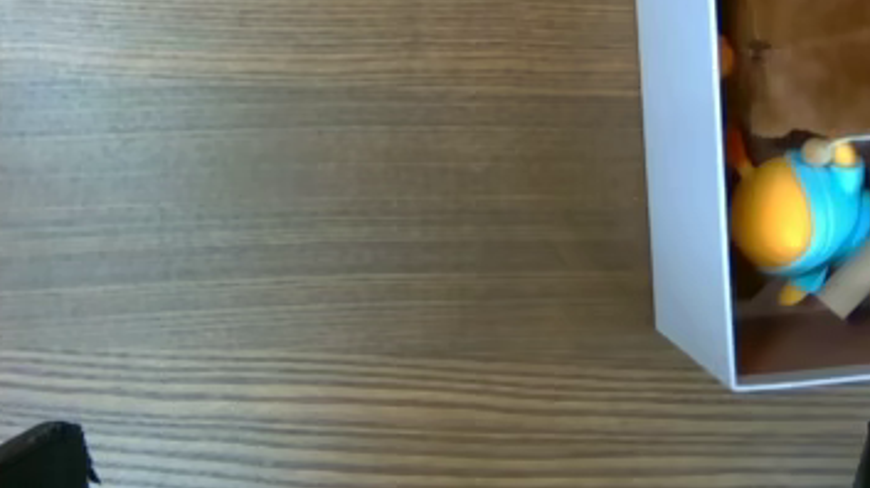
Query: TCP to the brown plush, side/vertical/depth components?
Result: 13.8 centimeters right, 0.4 centimeters up and 21.5 centimeters forward.
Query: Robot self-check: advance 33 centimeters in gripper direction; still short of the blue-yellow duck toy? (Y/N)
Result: N
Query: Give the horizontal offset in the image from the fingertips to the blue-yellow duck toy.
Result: I'd say 13.0 centimeters right.
